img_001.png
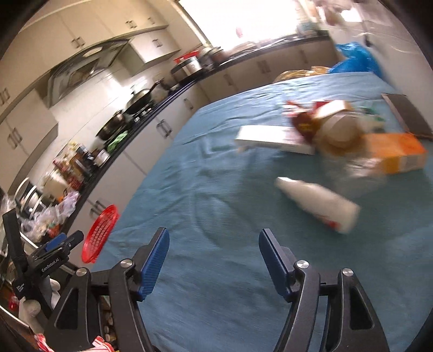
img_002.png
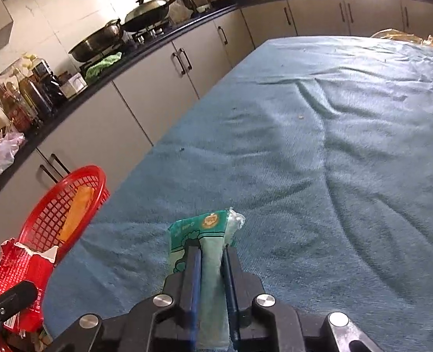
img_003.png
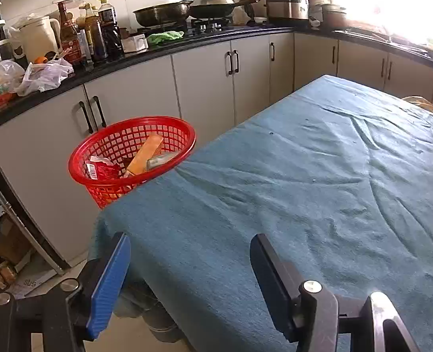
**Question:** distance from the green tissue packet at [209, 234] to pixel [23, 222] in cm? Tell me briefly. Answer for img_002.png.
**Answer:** 85 centimetres

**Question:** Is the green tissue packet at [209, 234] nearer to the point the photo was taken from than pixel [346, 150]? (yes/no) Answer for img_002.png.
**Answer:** Yes

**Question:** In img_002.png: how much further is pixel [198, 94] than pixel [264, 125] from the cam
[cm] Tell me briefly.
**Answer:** Pixel [198, 94] is farther by 97 centimetres.

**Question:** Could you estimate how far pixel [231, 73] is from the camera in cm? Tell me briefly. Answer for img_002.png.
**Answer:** Roughly 42 centimetres.

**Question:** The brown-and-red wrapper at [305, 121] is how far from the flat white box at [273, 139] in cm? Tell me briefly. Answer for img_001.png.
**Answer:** About 6 centimetres.

